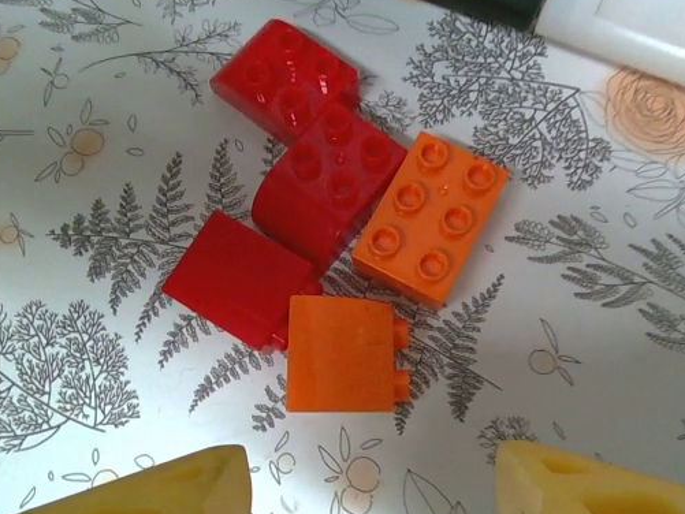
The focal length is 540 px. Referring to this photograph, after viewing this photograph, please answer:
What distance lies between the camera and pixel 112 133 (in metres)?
0.204

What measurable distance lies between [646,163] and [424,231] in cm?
8.8

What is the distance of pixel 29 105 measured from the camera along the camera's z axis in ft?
0.691

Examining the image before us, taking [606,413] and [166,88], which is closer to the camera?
[606,413]

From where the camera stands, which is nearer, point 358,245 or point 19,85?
point 358,245

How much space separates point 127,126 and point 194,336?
3.37 inches

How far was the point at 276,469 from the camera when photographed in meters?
0.167

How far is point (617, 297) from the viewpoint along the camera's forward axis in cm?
17.1

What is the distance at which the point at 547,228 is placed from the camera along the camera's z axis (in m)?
0.179

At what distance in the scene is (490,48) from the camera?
0.200m

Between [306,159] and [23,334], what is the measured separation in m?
0.114

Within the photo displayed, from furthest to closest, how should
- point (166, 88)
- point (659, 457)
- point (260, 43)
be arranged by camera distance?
point (166, 88)
point (260, 43)
point (659, 457)

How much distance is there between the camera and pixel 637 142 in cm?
18.5

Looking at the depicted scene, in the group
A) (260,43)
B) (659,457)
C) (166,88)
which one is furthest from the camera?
(166,88)

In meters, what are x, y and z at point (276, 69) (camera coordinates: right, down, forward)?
(-0.022, -0.064, 0.183)

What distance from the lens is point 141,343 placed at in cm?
18.1

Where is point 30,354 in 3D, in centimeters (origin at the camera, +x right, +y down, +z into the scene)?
(-10.6, 3.3, 18.4)

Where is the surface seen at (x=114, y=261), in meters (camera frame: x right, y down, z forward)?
(-0.080, 0.002, 0.190)

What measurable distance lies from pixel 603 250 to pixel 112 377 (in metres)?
0.169

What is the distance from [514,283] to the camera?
6.91 inches

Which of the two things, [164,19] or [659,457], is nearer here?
[659,457]

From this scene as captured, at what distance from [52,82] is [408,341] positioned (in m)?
0.171

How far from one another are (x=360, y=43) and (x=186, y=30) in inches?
2.73
